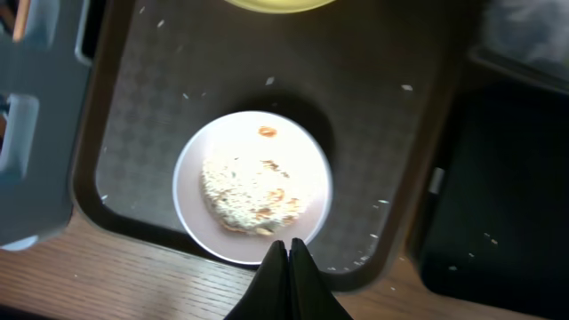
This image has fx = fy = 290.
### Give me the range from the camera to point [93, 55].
Around 23.4 centimetres.

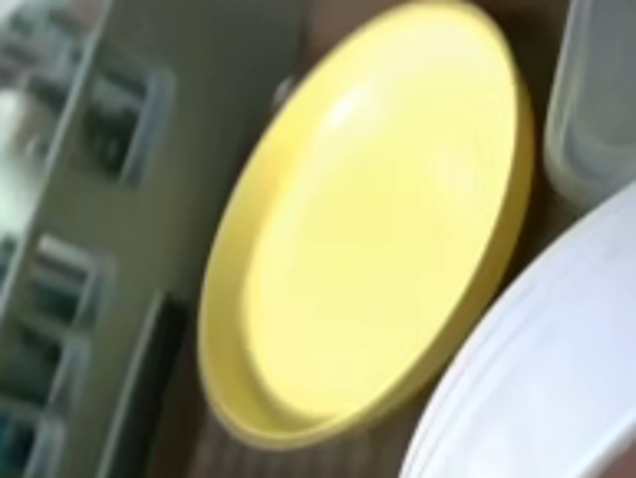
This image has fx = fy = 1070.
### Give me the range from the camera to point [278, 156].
Around 49.1 centimetres.

